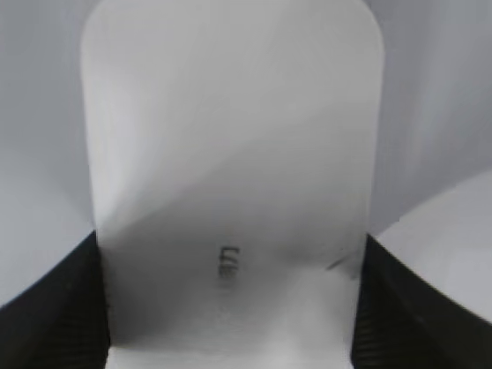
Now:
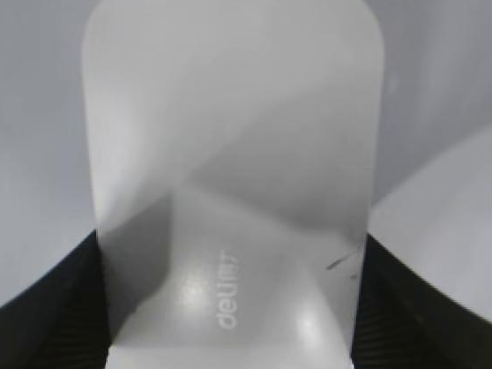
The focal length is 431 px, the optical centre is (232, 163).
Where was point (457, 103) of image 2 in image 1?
out of view
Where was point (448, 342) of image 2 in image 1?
on the gripper
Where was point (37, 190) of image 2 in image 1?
[74, 214]
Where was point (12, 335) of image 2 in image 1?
on the gripper
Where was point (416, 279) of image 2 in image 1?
on the gripper
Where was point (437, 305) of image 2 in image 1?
on the gripper
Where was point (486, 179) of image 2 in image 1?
out of view
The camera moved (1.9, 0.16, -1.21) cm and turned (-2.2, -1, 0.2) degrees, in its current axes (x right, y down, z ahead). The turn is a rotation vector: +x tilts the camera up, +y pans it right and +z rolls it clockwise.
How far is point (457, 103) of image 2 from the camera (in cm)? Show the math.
In image 1: out of view, so can't triangulate
Depth by eye ≈ 12.2 cm
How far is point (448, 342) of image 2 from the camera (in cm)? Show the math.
In image 1: it moves with the camera, so can't triangulate
Depth by eye ≈ 6.9 cm
